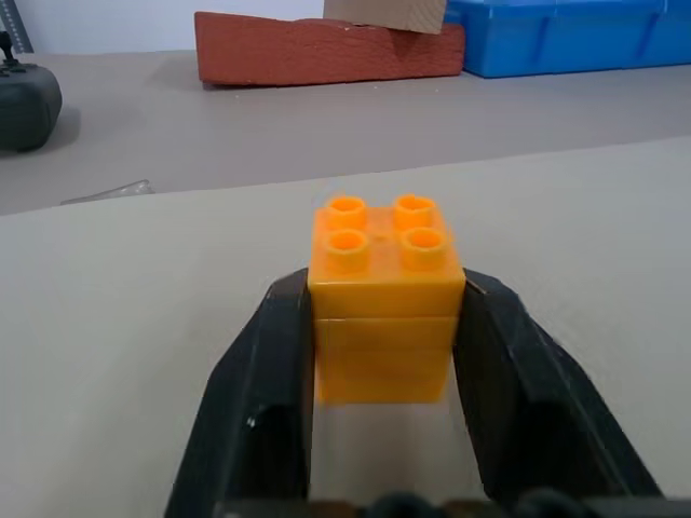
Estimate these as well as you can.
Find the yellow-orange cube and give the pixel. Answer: (384, 291)
